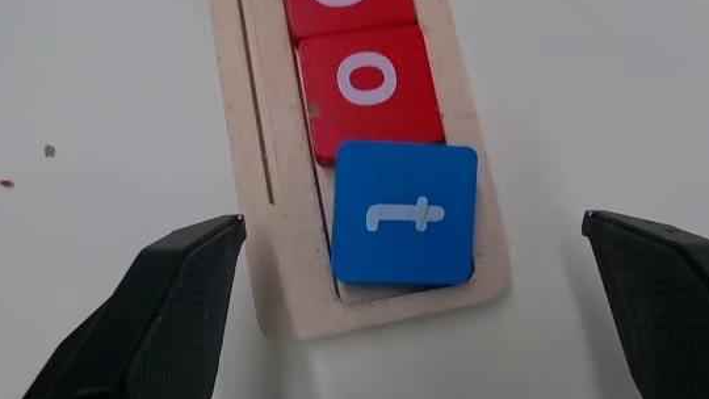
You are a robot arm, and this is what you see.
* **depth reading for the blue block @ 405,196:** 11.1 cm
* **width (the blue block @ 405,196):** 2.9 cm
